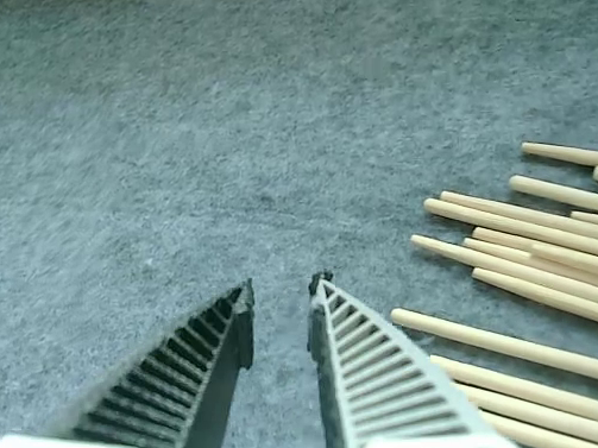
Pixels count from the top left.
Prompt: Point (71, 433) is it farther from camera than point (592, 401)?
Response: no

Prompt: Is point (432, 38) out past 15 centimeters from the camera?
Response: yes

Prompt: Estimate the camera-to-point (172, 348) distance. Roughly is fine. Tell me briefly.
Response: Looks like 11 centimeters.

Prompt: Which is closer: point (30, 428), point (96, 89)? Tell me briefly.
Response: Point (30, 428) is closest.

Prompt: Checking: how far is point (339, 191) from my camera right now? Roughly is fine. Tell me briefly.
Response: Depth: 23 centimeters.

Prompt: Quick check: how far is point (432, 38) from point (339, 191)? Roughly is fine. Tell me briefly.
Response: About 10 centimeters, straight-line.

